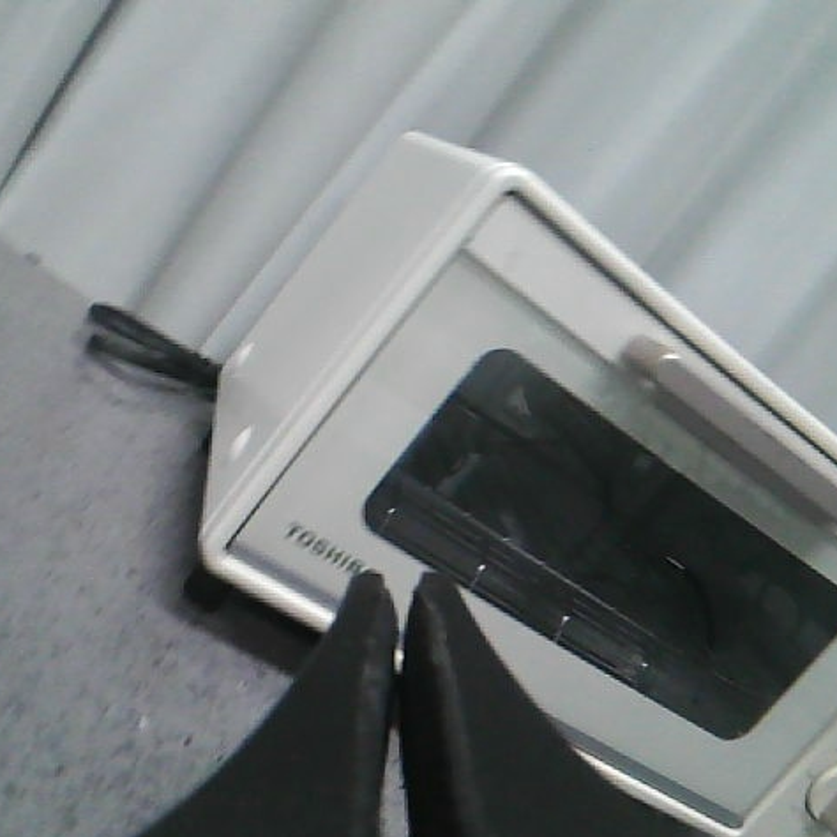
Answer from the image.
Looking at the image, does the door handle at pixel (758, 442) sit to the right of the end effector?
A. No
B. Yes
B.
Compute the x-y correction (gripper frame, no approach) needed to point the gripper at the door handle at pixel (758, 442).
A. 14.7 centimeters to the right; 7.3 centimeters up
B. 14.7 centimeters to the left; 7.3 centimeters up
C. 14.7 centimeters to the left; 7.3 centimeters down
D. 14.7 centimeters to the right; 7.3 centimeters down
D.
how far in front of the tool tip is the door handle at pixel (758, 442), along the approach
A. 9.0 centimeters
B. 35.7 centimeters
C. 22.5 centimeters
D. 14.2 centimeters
C.
